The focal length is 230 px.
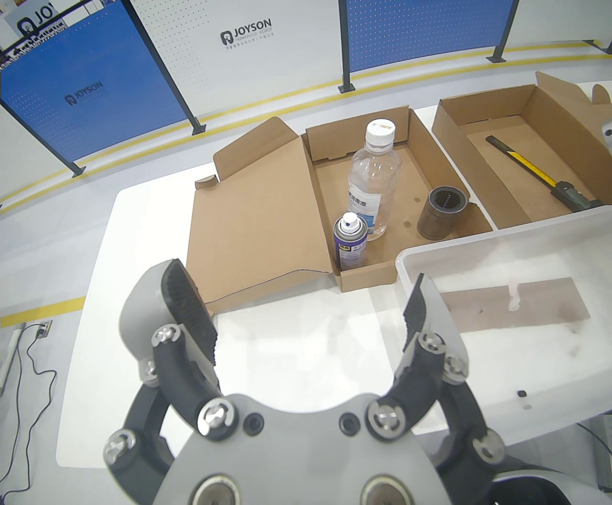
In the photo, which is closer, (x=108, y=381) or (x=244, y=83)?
(x=108, y=381)

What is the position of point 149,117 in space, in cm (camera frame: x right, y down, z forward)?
(-148.9, -142.5, 215.2)

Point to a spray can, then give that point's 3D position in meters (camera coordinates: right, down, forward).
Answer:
[352,241], at (0.064, -0.026, 0.289)

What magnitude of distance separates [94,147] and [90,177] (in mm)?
342

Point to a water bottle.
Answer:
[372, 187]

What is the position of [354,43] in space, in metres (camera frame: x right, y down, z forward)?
(0.451, -1.872, 1.850)

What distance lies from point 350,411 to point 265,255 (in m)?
0.314

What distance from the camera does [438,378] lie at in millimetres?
71

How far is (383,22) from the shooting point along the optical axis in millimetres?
1725

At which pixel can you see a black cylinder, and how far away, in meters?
(442, 213), 0.311 meters

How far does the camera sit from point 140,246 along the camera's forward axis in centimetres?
48.6

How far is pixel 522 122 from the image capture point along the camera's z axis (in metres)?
0.446

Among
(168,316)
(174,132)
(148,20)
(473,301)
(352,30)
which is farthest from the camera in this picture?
(174,132)

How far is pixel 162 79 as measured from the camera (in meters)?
1.884

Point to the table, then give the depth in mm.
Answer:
(143, 215), 530 mm

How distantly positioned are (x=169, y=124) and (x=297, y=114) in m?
1.312

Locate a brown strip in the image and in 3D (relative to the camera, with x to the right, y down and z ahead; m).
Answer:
[502,305], at (0.280, 0.060, 0.305)

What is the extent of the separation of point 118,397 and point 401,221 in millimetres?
547

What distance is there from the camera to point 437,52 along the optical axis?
195.0 centimetres

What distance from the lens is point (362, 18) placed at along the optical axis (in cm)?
170.0

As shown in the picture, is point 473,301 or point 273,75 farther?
point 273,75

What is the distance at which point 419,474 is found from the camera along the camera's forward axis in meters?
0.048
